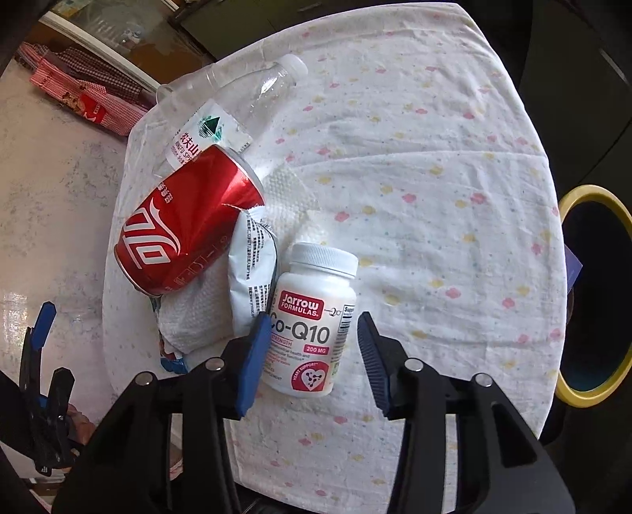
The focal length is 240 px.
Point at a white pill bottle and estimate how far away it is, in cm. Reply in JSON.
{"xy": [315, 297], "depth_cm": 11.8}
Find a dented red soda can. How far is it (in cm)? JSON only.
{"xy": [181, 227], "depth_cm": 13.8}
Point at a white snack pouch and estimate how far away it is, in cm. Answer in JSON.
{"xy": [253, 245], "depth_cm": 12.0}
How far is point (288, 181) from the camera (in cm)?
18.7
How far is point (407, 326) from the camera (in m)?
0.138
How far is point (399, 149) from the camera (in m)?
0.158
